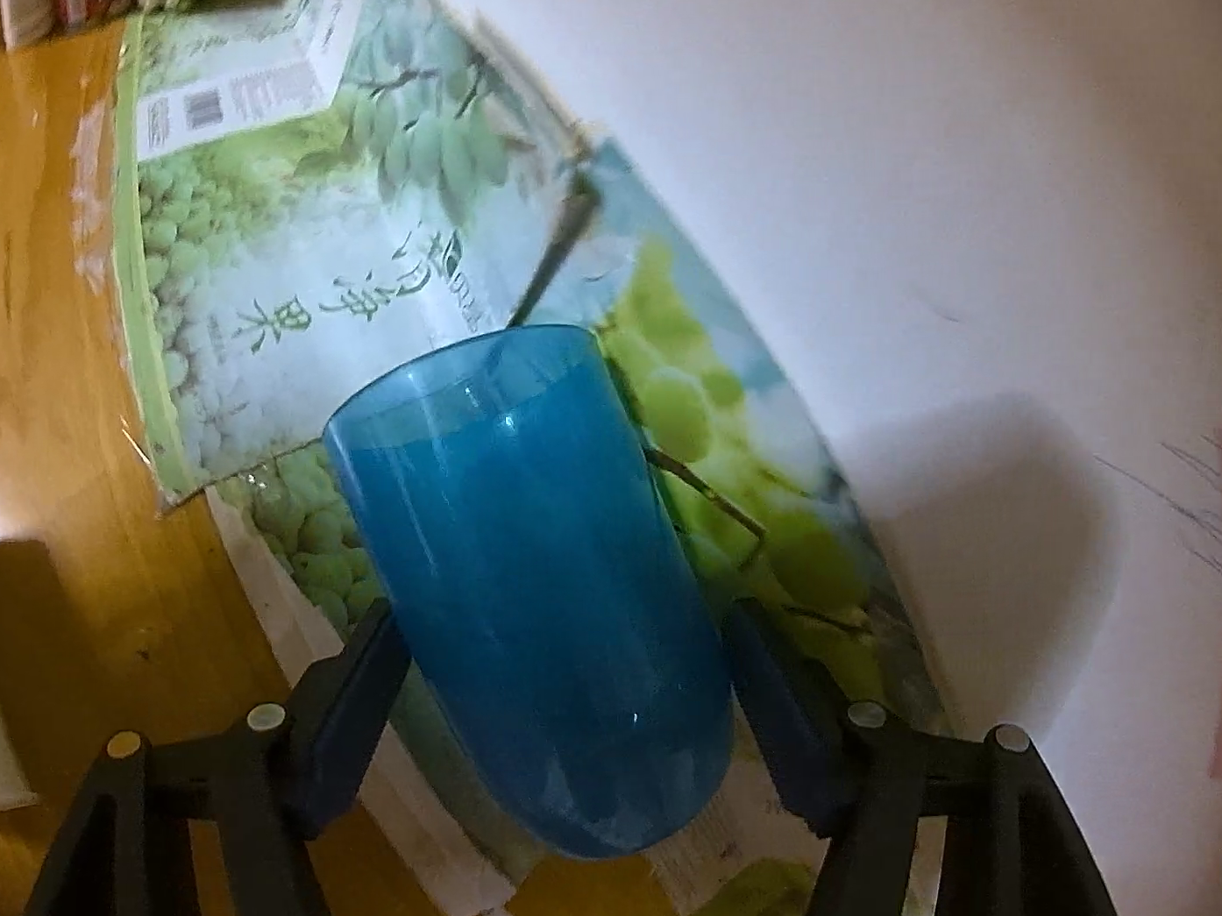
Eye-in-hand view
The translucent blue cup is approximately 2 inches in width.
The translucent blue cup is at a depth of 4 inches.
